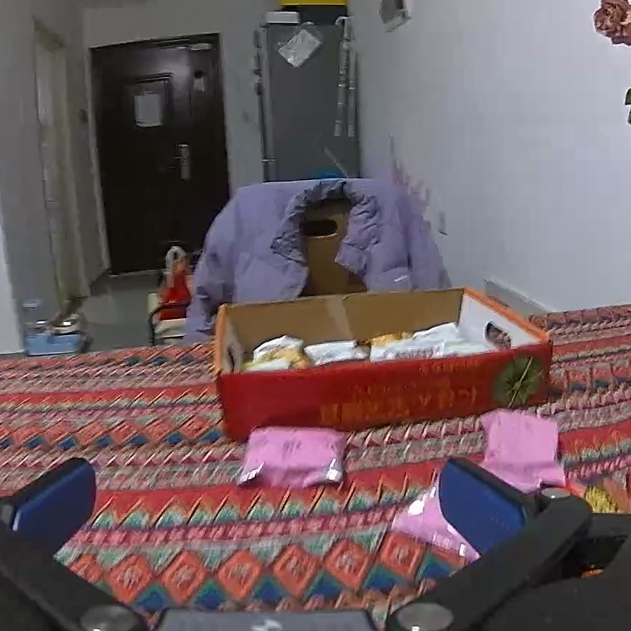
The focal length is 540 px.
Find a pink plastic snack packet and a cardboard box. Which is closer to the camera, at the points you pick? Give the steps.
Pink plastic snack packet: pixel (279, 456), depth ~ 43.1 cm
Cardboard box: pixel (360, 394), depth ~ 48.2 cm
Comparison: 43.1 < 48.2
Closer: pink plastic snack packet
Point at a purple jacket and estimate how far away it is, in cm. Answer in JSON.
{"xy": [251, 260], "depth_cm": 133.9}
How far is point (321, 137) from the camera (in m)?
3.03
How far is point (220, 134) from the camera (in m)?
4.63
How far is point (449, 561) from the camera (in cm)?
32.0
